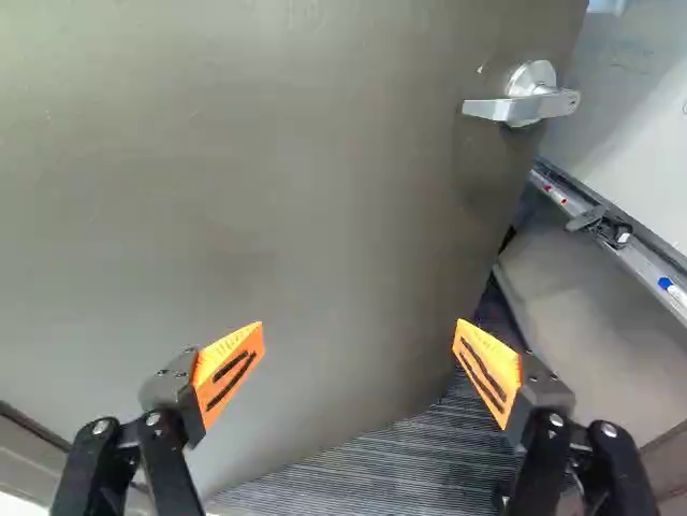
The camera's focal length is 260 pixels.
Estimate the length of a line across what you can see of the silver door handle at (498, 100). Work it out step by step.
True span ≈ 12.5 cm
Edges: (463, 109), (556, 87)
Span in pixels = √((556 - 463)² + (109 - 87)²) = 96 px
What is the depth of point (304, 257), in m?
0.392
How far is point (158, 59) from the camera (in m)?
0.221
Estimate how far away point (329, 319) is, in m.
0.492
